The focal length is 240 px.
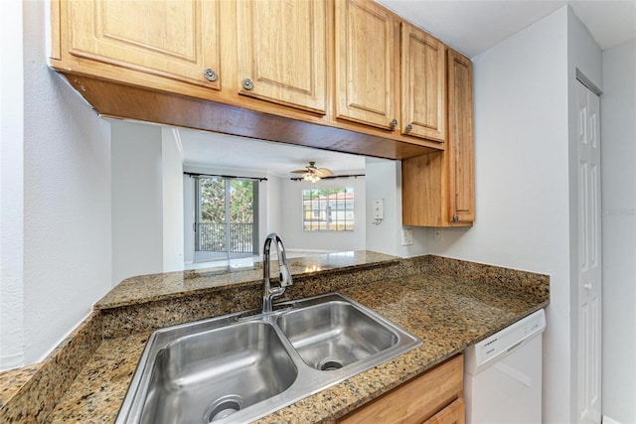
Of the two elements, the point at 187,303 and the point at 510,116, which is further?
the point at 510,116

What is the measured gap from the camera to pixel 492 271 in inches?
53.4

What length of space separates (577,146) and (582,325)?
0.91m

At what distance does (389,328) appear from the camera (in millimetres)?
905

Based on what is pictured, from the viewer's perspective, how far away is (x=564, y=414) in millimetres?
1095

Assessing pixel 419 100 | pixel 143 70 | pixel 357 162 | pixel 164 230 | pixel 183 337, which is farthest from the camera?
pixel 357 162

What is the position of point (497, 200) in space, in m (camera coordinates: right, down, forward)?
(1.02, -0.07, 1.34)

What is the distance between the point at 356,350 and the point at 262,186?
16.2 ft

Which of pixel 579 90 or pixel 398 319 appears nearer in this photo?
pixel 398 319

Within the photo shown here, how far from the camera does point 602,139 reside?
1376 mm

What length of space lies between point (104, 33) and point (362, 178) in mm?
5294

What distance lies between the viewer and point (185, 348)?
0.84 m

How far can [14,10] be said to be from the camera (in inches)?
19.5

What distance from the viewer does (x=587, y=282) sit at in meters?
1.24

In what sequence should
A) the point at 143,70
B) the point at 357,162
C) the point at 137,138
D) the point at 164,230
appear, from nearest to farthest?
the point at 143,70
the point at 137,138
the point at 164,230
the point at 357,162

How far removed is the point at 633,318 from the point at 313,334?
5.75 feet

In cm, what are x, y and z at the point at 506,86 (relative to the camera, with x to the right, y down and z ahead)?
(103, -69, 129)

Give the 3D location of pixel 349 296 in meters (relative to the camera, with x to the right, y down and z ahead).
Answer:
(0.16, 0.44, 1.23)

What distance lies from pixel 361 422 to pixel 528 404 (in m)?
0.92

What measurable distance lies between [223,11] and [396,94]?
2.46ft

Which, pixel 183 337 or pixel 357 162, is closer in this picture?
pixel 183 337

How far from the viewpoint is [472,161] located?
141 cm

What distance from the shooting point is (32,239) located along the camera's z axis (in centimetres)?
52
